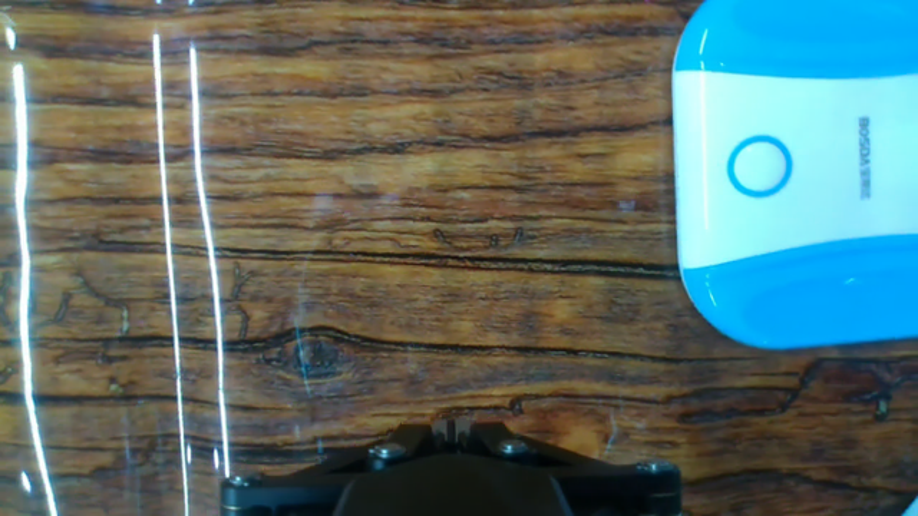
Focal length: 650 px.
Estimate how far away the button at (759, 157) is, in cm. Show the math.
Real size ~ 2.6 cm
Opposite edges: (759, 136), (759, 197)
Size in the image = 197 - 136 = 61 px
Depth = focal length * real size / size in the image = 650 * 2.6 / 61 = 27.7 cm
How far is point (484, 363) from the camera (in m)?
0.315
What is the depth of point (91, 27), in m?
0.287
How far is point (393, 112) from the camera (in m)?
0.300
